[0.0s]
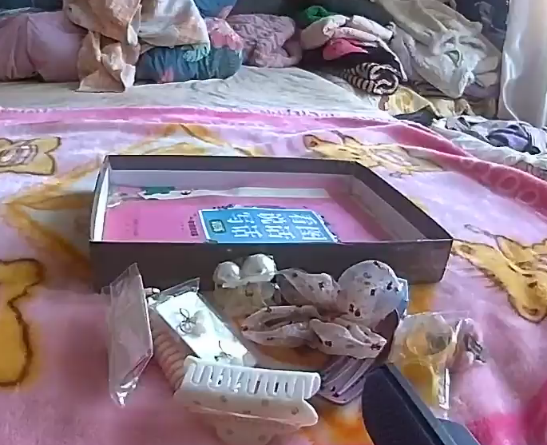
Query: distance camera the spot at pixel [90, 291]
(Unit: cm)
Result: approx. 34.0 cm
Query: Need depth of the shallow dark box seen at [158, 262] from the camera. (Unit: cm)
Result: approx. 34.2 cm
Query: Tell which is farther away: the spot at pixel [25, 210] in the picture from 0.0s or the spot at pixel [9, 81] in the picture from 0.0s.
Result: the spot at pixel [9, 81] in the picture from 0.0s
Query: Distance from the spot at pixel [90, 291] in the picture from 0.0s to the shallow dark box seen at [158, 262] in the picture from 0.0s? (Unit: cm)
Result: approx. 5.6 cm
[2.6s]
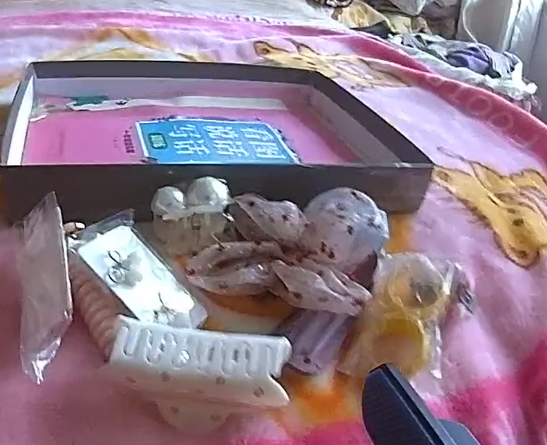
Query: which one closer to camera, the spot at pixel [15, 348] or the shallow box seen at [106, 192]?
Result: the spot at pixel [15, 348]
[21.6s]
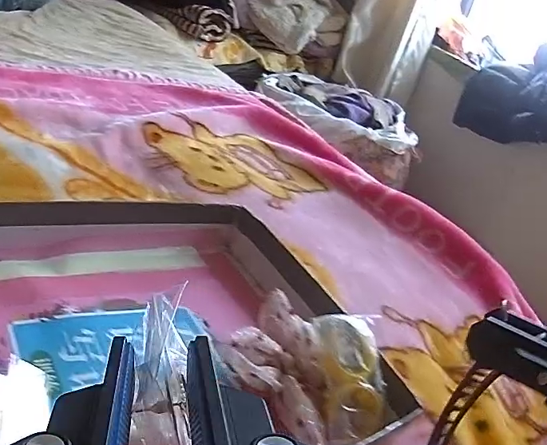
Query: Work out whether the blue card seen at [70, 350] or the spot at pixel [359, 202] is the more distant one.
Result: the spot at pixel [359, 202]
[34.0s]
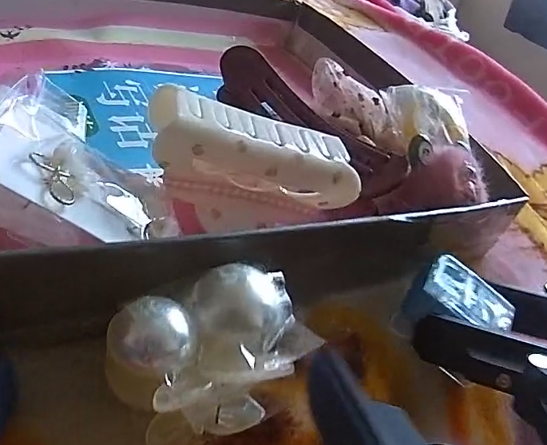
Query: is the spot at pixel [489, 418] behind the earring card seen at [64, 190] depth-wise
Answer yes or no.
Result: yes
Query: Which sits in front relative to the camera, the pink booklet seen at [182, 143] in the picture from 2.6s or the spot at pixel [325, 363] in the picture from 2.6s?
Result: the spot at pixel [325, 363] in the picture from 2.6s
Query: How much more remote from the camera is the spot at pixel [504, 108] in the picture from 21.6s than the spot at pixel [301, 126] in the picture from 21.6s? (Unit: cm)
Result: approx. 78.0 cm
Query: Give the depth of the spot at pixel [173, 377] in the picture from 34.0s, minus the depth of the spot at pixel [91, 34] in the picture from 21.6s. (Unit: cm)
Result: -88.3 cm
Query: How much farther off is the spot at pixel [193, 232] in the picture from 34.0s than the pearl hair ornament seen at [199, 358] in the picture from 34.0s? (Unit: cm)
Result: approx. 6.6 cm
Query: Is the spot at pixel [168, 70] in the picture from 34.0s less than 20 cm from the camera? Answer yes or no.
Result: no
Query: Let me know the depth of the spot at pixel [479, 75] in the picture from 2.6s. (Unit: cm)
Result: approx. 142.6 cm
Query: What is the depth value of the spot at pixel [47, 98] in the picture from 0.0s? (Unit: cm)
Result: approx. 108.5 cm
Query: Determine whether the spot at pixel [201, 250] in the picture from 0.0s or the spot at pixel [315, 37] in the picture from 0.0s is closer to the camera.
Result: the spot at pixel [201, 250] in the picture from 0.0s
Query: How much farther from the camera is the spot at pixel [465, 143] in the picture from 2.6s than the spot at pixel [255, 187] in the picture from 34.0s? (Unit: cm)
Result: 38.0 cm
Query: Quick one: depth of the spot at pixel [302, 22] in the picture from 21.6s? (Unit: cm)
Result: approx. 170.0 cm
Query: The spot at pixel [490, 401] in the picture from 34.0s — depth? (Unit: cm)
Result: approx. 17.7 cm
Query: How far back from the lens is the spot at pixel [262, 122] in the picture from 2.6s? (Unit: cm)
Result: approx. 45.8 cm
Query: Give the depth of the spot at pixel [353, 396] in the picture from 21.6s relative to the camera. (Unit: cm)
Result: approx. 27.6 cm
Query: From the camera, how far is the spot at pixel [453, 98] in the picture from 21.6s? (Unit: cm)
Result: approx. 182.1 cm
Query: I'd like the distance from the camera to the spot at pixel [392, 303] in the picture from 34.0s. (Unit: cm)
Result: approx. 18.8 cm
